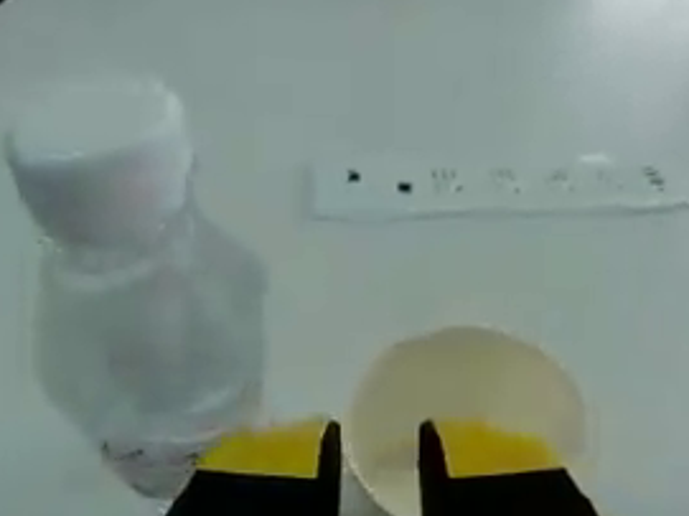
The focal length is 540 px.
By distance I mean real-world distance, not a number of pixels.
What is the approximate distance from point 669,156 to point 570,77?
0.119m

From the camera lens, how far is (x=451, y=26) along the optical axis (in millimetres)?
473

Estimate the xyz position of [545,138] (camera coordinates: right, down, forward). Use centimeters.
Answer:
(14.1, -8.2, 35.5)

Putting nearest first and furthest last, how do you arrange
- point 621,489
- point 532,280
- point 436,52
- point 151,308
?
point 151,308, point 621,489, point 532,280, point 436,52

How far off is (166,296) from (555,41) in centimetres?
46.3

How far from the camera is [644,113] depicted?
371mm

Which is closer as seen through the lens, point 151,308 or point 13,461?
point 151,308

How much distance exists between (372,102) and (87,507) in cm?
32.5

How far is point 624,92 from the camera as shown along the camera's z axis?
39.3 cm

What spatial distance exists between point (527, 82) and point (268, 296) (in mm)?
276

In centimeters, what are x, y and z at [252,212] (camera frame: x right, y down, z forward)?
(-5.5, -2.6, 32.1)

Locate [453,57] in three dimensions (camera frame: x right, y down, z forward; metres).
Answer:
(0.093, -0.171, 0.434)

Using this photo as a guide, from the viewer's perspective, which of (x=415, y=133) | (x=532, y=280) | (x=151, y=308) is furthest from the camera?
(x=415, y=133)

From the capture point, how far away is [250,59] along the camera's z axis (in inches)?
17.41

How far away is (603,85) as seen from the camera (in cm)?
40.0

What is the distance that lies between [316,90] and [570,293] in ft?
0.811

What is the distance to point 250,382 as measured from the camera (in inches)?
5.38

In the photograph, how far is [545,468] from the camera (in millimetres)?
88

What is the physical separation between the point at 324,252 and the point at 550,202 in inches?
5.58

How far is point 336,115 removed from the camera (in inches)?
15.03

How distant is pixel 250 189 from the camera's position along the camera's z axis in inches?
13.13

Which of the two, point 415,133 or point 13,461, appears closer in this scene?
point 13,461

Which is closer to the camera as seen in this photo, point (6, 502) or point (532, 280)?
point (6, 502)
